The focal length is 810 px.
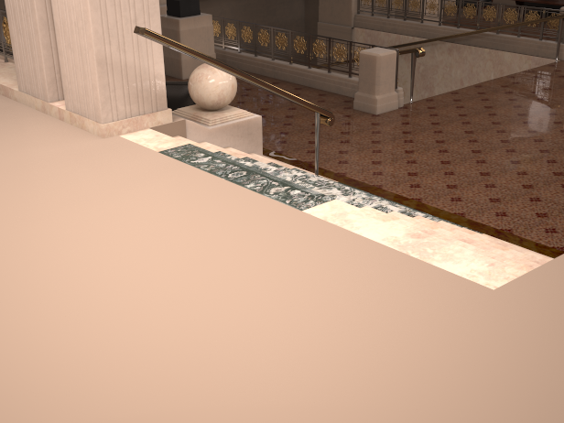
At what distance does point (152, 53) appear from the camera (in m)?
7.35

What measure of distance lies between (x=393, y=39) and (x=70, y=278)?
1326cm

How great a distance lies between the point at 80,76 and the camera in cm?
727

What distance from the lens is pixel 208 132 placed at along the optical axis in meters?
7.97

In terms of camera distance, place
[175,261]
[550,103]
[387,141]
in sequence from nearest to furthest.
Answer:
[175,261]
[387,141]
[550,103]

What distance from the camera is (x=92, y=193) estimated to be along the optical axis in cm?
594

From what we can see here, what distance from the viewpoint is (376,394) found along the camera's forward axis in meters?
3.57

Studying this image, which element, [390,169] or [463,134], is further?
[463,134]

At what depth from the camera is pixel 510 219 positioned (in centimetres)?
785

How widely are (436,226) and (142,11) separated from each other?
3.23 m

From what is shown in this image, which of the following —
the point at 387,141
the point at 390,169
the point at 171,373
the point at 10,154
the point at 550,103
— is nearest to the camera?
the point at 171,373

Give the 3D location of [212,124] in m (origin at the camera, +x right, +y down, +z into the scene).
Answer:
(-0.69, -0.85, 8.07)

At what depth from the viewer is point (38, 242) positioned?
5.15 m

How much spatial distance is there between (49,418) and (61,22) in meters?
4.73

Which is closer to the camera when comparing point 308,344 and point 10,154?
point 308,344

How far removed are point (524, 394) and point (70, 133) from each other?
16.7 ft

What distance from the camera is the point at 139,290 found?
14.8 ft

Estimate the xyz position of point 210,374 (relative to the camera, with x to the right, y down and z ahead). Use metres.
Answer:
(-0.34, 0.76, 3.73)

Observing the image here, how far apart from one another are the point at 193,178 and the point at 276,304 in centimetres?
212

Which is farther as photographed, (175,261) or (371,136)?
(371,136)

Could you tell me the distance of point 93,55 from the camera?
6.97 meters

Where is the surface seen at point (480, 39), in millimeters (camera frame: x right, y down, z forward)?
(3642, -3142, 15325)

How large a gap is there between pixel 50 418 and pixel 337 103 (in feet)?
29.5
